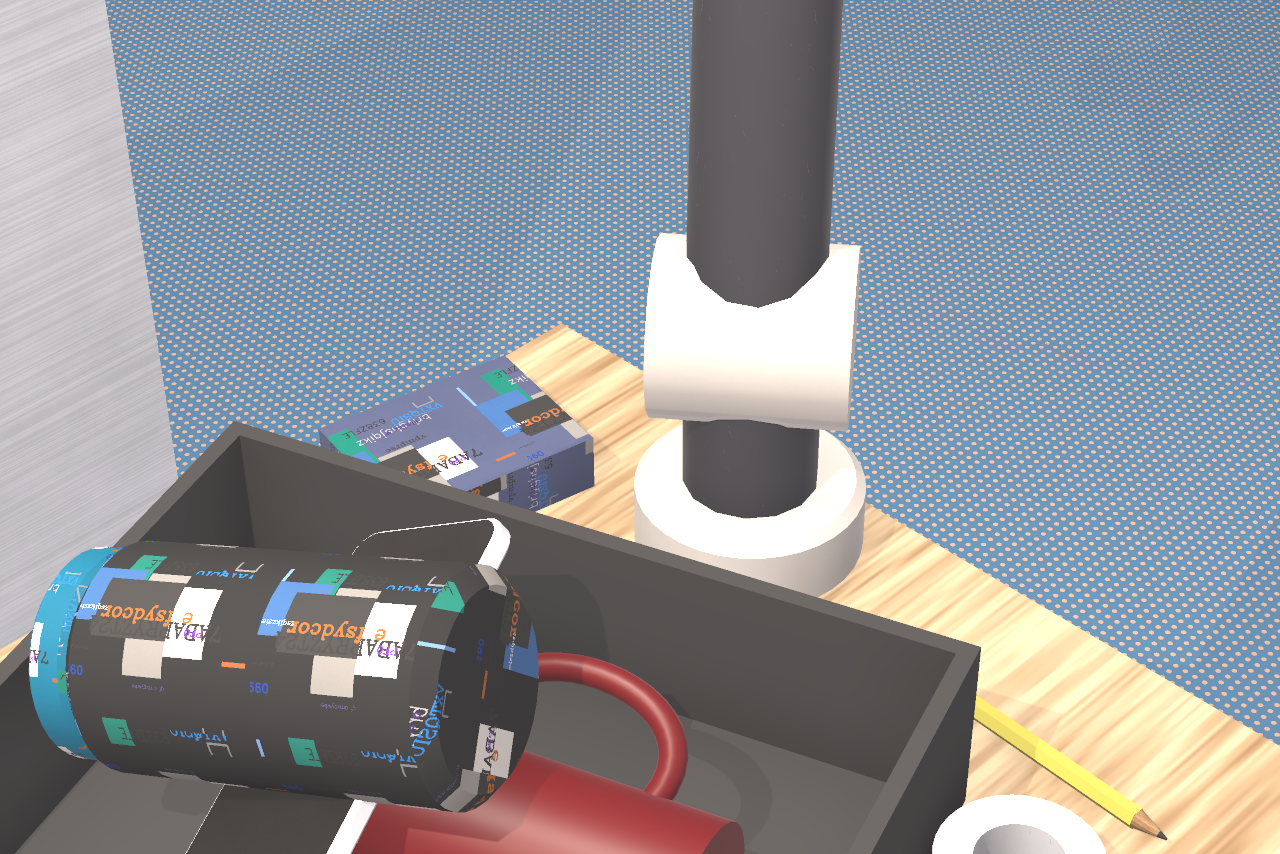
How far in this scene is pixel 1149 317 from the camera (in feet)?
7.37

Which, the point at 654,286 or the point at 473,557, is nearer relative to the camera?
the point at 473,557

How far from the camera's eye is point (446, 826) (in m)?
0.82

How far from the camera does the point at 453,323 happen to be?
2.25 metres

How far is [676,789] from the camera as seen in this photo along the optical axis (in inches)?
32.94

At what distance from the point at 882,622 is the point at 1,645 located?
76.8 cm

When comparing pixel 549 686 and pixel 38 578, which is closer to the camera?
pixel 549 686

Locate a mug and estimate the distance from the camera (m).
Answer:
(570,796), 0.824 m

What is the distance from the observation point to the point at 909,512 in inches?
80.21

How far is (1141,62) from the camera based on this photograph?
2595 mm

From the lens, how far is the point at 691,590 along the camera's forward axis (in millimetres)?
906

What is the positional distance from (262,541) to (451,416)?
0.334 feet

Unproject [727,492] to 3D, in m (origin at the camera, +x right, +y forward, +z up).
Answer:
(0.034, 0.981, -0.025)

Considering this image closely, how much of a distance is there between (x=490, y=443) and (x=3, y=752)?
251 millimetres

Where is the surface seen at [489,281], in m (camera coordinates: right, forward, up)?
(-0.136, 2.296, 0.131)

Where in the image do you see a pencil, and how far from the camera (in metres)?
(1064, 769), 0.918 metres

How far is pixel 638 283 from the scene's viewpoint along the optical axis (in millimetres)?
2292

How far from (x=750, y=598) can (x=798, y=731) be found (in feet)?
0.20
